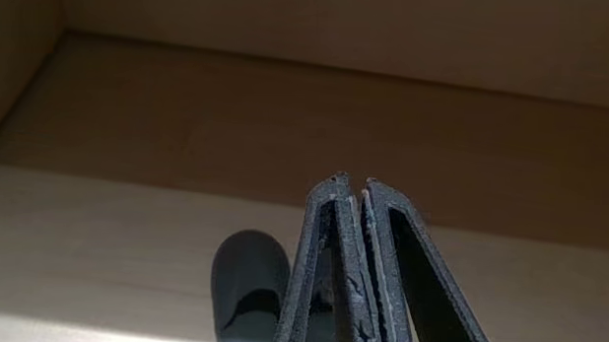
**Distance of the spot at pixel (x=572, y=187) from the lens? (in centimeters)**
108.4 centimetres

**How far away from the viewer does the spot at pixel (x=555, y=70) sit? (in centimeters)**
122.3 centimetres

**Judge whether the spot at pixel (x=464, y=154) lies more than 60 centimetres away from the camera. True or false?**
true

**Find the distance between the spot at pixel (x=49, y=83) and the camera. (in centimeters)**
115.9 centimetres

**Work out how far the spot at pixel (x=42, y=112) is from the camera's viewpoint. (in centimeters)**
110.0 centimetres

